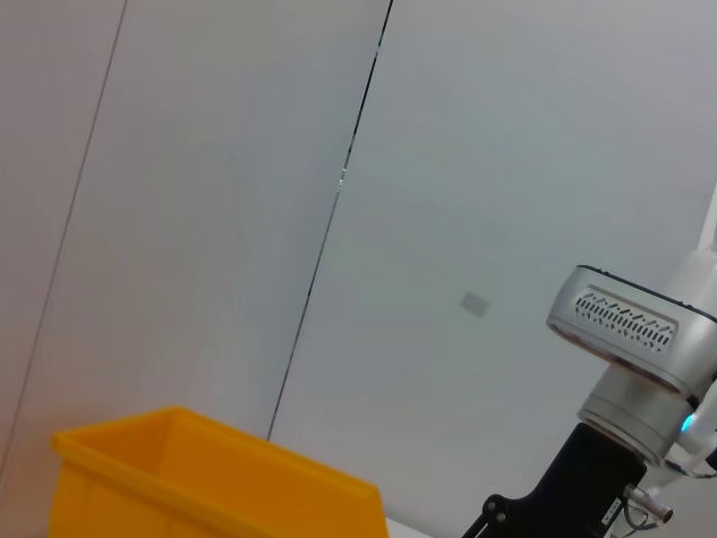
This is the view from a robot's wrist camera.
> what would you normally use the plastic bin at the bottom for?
holding or sorting items
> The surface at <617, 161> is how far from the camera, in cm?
75.4
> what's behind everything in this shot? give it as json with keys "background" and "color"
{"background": "smooth wall panels with thin seams", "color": "pale grey-white"}
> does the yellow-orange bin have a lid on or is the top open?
the top of the bin is open, with no lid on it.
